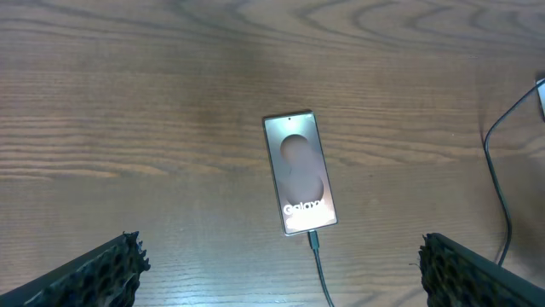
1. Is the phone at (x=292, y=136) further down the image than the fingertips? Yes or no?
no
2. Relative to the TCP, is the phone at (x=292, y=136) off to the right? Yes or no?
yes
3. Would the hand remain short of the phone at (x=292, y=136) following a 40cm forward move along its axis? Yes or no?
no
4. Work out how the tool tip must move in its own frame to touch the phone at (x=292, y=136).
right by 2.5cm, down by 7.7cm, forward by 29.1cm
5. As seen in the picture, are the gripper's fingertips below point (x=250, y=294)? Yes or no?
no
